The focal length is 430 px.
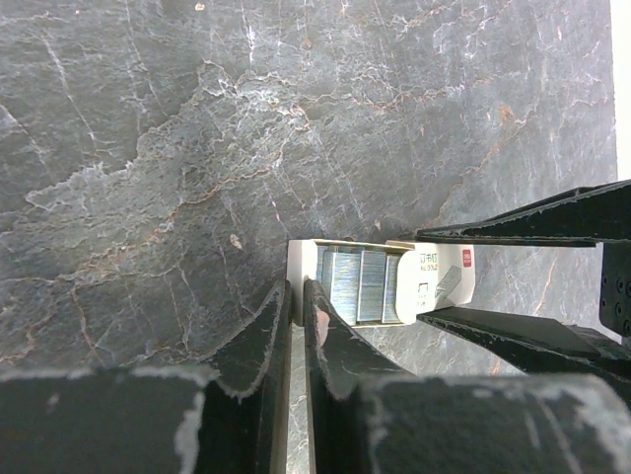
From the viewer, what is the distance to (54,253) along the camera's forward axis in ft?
0.344

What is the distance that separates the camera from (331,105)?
170 millimetres

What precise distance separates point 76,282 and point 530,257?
0.944 feet

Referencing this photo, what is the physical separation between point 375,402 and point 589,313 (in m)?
0.436

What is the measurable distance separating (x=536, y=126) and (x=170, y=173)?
0.278 metres

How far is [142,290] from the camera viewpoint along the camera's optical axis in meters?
0.120

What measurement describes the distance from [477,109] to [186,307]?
0.204 m

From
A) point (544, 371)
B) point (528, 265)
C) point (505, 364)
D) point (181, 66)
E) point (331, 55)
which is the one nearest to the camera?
point (181, 66)

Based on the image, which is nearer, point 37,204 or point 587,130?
point 37,204

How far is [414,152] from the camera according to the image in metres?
0.208

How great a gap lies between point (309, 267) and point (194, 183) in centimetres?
4.7

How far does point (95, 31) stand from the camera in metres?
0.111

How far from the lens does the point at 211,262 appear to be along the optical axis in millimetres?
135

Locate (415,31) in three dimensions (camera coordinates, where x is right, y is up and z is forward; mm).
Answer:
(48, 100, 208)

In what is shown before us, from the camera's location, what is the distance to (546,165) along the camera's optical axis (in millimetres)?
320

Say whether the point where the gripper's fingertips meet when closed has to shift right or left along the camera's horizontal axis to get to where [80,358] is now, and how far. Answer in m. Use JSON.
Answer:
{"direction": "left", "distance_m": 0.055}

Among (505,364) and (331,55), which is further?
(505,364)

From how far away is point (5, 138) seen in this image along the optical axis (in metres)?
0.098

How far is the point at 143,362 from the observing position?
0.395 feet

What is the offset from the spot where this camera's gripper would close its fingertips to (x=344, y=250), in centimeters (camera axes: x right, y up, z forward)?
(1.7, 1.4, 0.8)

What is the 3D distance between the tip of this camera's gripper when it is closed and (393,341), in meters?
0.071

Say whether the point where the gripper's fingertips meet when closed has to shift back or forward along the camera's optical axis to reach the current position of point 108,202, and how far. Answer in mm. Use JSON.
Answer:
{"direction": "back", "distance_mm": 35}

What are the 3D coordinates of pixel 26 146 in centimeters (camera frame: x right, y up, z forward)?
(-7.0, 2.2, 10.1)

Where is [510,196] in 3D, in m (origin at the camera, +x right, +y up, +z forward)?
(0.126, 0.027, 0.279)

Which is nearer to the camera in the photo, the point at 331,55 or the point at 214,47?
the point at 214,47

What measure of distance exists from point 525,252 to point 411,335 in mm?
136

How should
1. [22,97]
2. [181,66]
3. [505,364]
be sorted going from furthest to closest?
[505,364], [181,66], [22,97]
